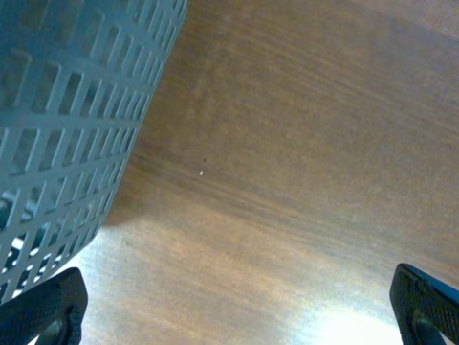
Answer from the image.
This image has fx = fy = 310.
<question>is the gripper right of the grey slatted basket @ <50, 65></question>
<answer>yes</answer>
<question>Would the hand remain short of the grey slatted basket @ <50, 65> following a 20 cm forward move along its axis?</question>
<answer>no</answer>
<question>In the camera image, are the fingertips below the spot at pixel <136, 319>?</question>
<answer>no</answer>
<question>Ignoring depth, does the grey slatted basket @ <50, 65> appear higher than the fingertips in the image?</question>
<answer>yes</answer>
